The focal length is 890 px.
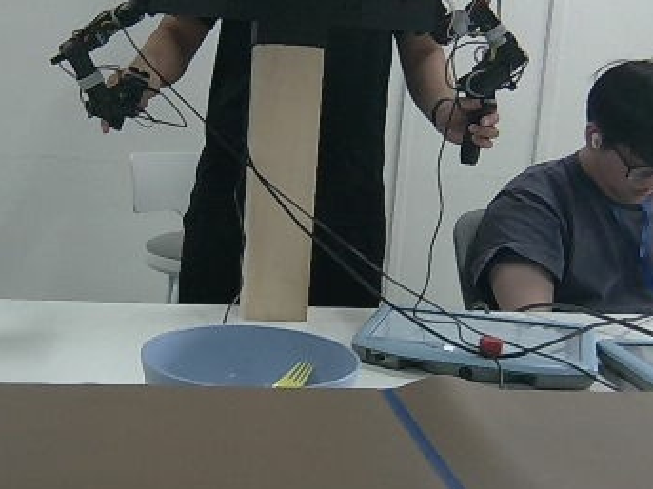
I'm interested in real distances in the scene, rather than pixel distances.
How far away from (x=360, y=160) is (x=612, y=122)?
1.424 ft

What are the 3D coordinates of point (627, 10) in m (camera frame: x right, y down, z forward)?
(0.876, -0.684, 2.662)

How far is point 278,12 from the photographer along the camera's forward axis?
113.2cm

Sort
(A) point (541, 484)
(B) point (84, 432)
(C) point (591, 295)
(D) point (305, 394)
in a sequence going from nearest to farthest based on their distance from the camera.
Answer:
(A) point (541, 484)
(B) point (84, 432)
(D) point (305, 394)
(C) point (591, 295)

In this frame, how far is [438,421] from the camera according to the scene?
68.2cm

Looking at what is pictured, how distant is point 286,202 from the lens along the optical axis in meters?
1.197

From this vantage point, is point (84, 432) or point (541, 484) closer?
point (541, 484)

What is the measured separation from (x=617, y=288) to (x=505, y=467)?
109.0 centimetres

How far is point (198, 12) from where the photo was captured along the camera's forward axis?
112.8 cm

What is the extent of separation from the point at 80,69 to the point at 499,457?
2.853 ft

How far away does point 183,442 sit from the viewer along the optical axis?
24.30 inches

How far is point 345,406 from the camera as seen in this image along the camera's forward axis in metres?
0.707

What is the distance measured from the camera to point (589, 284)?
1614 mm

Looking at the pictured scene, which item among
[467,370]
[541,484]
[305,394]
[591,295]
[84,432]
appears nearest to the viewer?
[541,484]

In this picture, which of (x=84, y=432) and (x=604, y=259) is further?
(x=604, y=259)

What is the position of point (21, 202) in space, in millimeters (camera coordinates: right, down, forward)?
(-833, -115, 2379)

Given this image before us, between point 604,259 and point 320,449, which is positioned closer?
point 320,449

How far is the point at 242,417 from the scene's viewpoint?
2.200 ft

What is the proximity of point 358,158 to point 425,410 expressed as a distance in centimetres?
77.2

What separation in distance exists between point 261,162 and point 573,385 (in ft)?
1.598

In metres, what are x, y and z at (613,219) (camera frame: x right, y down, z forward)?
(0.513, -0.044, 1.622)

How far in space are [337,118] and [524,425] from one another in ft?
2.600

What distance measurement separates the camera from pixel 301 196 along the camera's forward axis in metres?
1.202
